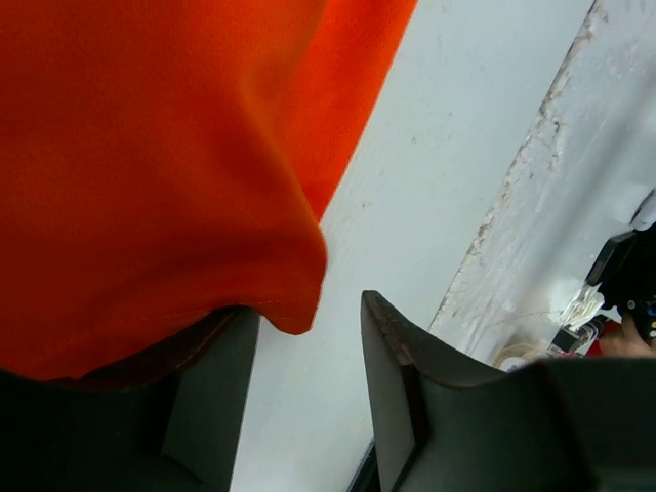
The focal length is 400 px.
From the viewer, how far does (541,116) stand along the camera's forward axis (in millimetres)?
246

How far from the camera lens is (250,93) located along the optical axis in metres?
0.103

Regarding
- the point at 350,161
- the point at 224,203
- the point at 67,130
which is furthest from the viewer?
the point at 350,161

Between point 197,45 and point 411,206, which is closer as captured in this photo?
point 197,45

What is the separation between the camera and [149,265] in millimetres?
109

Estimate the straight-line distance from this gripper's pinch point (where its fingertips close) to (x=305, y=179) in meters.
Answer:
0.044

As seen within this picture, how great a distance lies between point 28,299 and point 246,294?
5.8cm

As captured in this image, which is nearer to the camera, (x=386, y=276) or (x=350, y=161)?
(x=350, y=161)

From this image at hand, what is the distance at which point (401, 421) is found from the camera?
2.90 inches

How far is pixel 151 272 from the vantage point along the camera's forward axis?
0.110m

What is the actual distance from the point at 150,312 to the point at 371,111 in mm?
103

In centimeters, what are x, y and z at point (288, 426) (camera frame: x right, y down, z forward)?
(-1.9, 9.4, 21.5)

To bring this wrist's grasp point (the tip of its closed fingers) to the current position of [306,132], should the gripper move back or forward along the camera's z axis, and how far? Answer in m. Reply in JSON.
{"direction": "back", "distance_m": 0.022}

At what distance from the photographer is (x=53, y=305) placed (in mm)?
98

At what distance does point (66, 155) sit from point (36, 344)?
4.9cm

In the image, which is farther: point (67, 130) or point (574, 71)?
point (574, 71)

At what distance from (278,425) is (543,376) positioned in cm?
19.7

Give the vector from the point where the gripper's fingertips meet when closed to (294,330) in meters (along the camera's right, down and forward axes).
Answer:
(-0.007, 0.017, 0.023)

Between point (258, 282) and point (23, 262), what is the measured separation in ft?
0.207

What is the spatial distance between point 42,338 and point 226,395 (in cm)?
4.8

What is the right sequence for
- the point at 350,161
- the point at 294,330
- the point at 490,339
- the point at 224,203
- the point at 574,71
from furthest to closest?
the point at 490,339 → the point at 574,71 → the point at 294,330 → the point at 350,161 → the point at 224,203

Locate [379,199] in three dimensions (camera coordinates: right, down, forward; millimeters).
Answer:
(25, -23, 176)

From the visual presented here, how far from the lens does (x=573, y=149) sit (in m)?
0.305

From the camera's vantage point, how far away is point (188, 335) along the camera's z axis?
0.321ft

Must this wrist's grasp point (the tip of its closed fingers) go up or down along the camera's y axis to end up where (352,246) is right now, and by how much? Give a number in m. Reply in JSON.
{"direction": "up", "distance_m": 0.020}

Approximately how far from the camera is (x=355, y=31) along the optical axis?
0.119 m

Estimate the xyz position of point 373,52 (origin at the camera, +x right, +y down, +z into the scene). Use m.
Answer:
(0.016, -0.062, 0.125)
